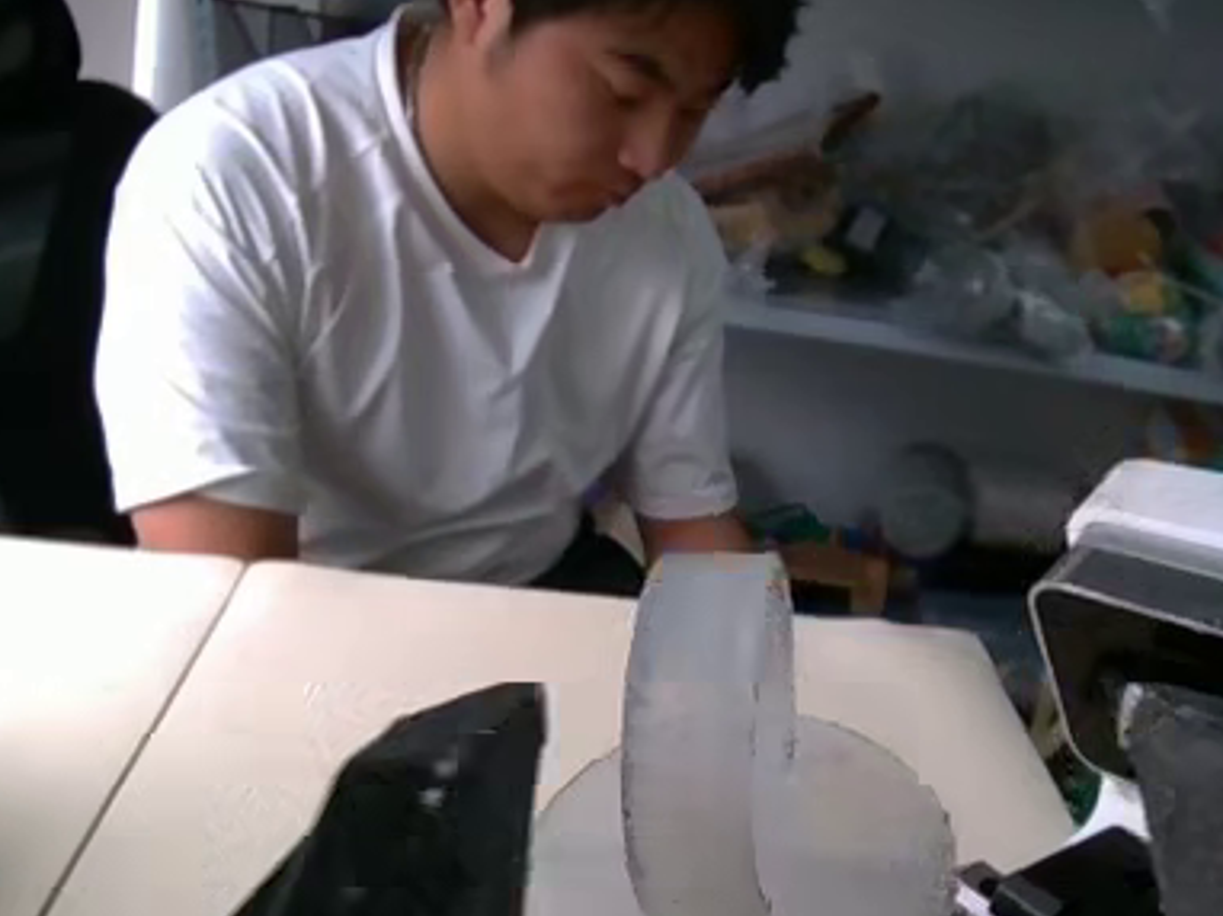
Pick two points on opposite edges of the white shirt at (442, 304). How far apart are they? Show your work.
Real size ≈ 44.6 cm
Opposite edges: (108, 274), (720, 330)
Size in pixels = √((720 − 108)² + (330 − 274)²) = 615 px
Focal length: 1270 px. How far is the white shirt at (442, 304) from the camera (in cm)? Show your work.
Depth = focal length × real size ÷ size in pixels = 1270 × 44.6 ÷ 615 = 92.1 cm
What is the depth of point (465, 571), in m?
0.982
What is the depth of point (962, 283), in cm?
150.5
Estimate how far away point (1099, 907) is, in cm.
17.5
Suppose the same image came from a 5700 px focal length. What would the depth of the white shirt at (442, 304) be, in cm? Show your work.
Depth = focal length × real size ÷ size in pixels = 5700 × 44.6 ÷ 615 = 413.4 cm
